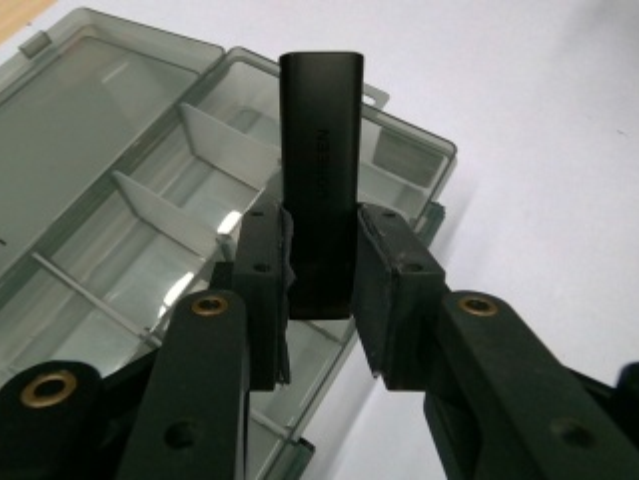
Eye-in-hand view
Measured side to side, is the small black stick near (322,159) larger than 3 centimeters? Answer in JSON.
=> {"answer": false}
